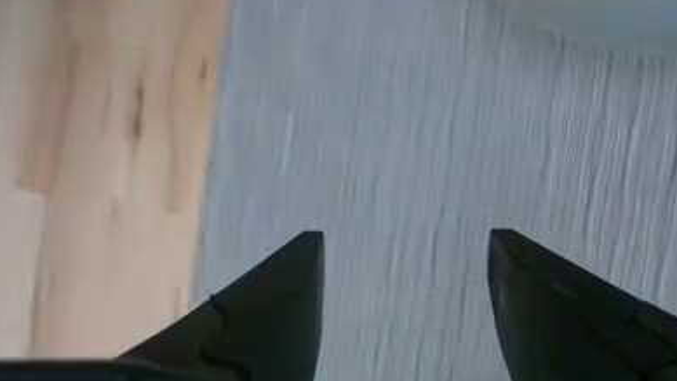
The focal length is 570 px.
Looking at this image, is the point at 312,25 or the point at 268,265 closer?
the point at 268,265

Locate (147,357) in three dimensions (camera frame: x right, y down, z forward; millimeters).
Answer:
(-21, 18, 63)

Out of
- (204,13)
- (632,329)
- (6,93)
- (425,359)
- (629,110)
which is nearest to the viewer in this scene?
(632,329)

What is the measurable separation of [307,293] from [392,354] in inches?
7.88

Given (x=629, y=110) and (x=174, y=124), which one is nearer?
(x=629, y=110)

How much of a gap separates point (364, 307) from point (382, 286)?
1.4 centimetres

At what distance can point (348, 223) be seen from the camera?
10.96 inches

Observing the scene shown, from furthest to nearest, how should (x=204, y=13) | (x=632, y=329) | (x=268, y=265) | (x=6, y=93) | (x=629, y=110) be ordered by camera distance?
(x=6, y=93), (x=204, y=13), (x=629, y=110), (x=268, y=265), (x=632, y=329)

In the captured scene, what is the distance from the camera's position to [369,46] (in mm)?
272

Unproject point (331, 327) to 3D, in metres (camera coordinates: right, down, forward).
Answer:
(-0.003, 0.068, 0.283)

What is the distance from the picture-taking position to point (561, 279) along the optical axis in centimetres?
8.2

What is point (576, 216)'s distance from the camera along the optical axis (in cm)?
24.9

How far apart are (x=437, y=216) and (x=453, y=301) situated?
0.133 feet

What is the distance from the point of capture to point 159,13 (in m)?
0.304

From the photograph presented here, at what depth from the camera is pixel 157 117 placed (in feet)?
1.004

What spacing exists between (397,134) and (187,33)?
0.416 feet

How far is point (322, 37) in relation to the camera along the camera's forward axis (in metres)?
0.279

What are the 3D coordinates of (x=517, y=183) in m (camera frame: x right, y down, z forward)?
(0.082, -0.003, 0.255)

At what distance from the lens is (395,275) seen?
27.3 centimetres

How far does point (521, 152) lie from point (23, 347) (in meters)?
0.298

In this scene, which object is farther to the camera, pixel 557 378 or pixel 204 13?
pixel 204 13

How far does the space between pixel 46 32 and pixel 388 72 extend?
0.203 metres

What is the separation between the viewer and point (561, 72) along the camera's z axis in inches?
9.76
